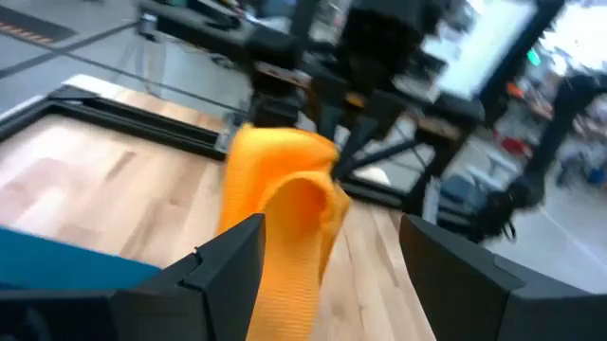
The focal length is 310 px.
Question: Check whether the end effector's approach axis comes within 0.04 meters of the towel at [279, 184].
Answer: yes

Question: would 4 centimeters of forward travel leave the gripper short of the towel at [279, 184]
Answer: yes

